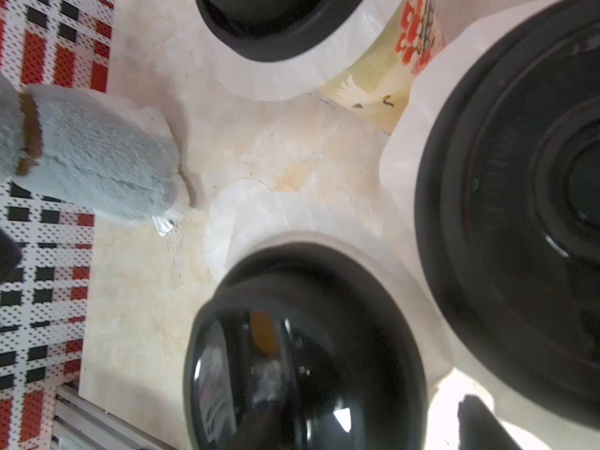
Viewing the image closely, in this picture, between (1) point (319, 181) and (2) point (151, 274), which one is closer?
(1) point (319, 181)

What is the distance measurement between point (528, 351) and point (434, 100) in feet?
0.228

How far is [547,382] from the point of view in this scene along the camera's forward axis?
56 millimetres

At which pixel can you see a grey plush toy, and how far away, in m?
(48, 152), 0.372 m

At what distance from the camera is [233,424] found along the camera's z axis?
102mm

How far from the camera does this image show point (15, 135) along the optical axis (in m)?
0.359

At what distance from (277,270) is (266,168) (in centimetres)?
26.5

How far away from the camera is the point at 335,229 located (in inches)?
4.05

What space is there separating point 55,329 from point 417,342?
638 millimetres

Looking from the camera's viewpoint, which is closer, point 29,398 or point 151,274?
point 151,274

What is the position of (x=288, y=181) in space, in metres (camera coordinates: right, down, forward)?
(-0.008, -0.041, 0.344)

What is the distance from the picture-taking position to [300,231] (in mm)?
112

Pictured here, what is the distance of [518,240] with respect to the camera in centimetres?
5.9

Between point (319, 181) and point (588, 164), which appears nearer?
point (588, 164)

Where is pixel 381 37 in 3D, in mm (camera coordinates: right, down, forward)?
(31, -65, 120)

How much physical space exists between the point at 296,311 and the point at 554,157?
0.230 feet

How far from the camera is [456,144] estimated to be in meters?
0.069

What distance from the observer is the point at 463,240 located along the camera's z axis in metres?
0.065
